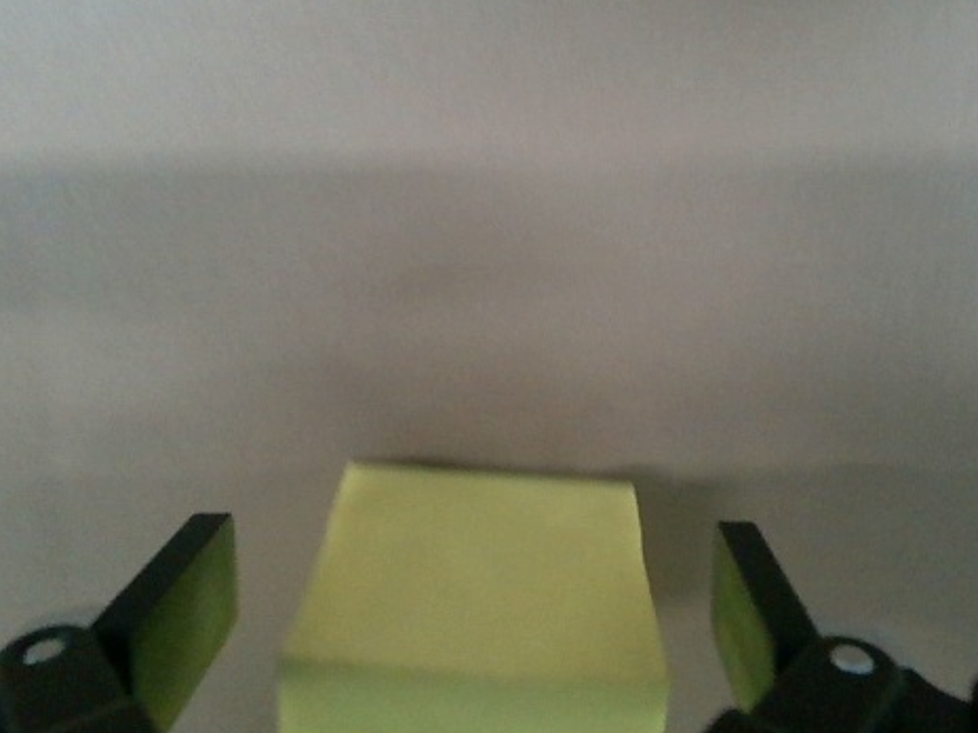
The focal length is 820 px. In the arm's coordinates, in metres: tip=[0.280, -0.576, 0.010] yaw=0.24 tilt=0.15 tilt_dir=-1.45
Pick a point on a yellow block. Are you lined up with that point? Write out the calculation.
Yellow block: at (471, 613)
Where the gripper would land: (475, 562)
Gap right in the image ≈ 0.002 m
Gap up in the image ≈ 0.009 m (measured in the arm's xy plane; from this camera angle, the point appears below the landing spot)
Image right, in the arm's axes = (cos(yaw), sin(yaw)) = (cos(0.24), sin(0.24)) = (0.971, 0.238)
Image up, in the arm's axes = (-sin(yaw), cos(yaw)) = (-0.238, 0.971)
Move = gap right × image right + gap up × image up = 0.002 × (0.971, 0.238) + 0.009 × (-0.238, 0.971) = (0.000, 0.009) m
Goal = tip + move = (0.280, -0.576) + (0.000, 0.009) = (0.280, -0.567) m
Distance to move = √(0.000² + 0.009²) = 0.009 m
Lined up (within 0.02 m)? 0.009 < 0.02, so yes
